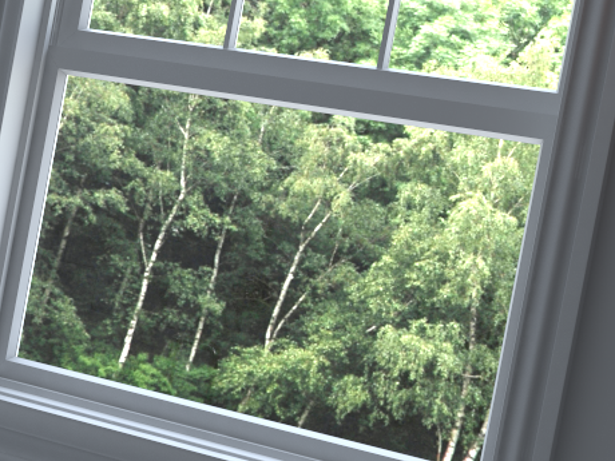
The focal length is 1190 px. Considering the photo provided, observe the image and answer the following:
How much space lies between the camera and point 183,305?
1395 centimetres

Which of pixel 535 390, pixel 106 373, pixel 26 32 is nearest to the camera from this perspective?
pixel 535 390

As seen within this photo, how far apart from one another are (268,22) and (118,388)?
43.1 ft

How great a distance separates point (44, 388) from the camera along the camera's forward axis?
1.85 metres

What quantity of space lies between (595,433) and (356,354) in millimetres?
12376

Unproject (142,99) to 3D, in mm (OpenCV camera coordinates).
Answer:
(-1954, -1554, 14363)

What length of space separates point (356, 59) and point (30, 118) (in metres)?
12.8

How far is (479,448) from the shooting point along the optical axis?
1339 cm

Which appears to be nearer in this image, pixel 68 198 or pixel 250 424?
pixel 250 424

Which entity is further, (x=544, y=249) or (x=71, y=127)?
(x=71, y=127)

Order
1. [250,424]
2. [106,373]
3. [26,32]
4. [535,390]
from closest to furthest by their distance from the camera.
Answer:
[535,390] → [250,424] → [26,32] → [106,373]

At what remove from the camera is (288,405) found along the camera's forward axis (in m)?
13.7

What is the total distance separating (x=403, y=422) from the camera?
535 inches

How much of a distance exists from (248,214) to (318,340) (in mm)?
1717

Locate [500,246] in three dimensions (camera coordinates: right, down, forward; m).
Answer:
(2.27, 0.19, 13.84)

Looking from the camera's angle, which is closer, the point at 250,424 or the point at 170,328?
the point at 250,424

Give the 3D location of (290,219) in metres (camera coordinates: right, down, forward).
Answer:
(-0.19, -0.12, 14.15)

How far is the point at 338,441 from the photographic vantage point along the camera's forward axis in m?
1.65

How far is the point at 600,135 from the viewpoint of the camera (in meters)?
1.47

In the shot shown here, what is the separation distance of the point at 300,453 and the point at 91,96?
42.7 ft

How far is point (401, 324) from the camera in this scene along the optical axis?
13.8 metres

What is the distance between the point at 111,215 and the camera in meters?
14.1

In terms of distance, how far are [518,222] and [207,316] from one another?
380cm
